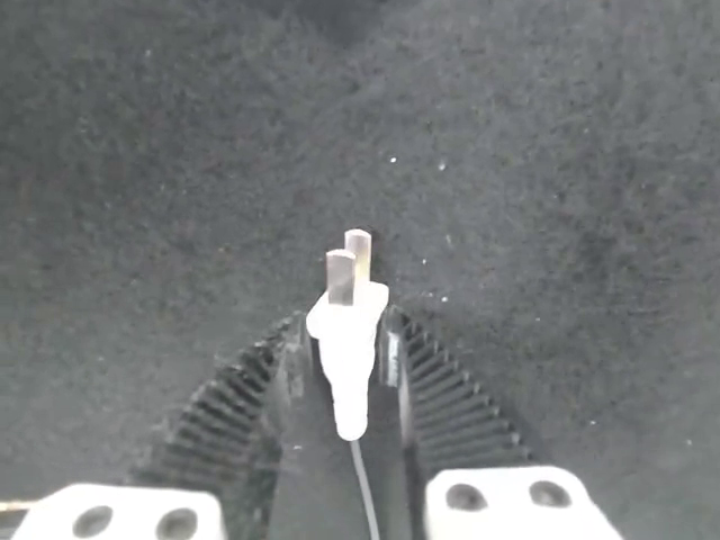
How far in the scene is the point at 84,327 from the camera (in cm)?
12.5

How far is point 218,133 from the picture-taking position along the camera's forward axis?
0.113m

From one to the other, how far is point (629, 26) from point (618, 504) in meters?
0.133

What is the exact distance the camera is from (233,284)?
0.408 ft

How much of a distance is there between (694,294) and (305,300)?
0.332ft

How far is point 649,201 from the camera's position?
12.5 cm

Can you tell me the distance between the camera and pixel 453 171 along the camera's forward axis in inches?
4.70

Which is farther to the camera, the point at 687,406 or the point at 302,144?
the point at 687,406

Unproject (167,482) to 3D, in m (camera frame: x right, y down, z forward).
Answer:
(-0.029, 0.034, 0.079)

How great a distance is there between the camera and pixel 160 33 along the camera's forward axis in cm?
10.6

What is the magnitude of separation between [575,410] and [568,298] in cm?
3.4

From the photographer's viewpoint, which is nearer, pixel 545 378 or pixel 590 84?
pixel 590 84

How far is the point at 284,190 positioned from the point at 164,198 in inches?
1.06

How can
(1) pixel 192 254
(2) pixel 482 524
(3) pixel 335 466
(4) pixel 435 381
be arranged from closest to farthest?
1. (2) pixel 482 524
2. (4) pixel 435 381
3. (1) pixel 192 254
4. (3) pixel 335 466

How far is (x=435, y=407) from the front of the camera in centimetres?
9.4

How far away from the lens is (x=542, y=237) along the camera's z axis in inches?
4.96

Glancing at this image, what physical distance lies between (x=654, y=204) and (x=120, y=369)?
0.138 m

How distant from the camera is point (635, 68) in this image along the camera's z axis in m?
0.115

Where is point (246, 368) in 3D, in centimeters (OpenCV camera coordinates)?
(-2.2, 2.2, 10.4)

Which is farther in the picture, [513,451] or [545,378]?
[545,378]

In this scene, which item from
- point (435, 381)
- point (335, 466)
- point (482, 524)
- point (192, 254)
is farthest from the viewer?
point (335, 466)

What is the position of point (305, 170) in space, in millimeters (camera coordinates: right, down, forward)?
(-11, -21, 117)

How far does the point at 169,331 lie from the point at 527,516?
0.298 feet
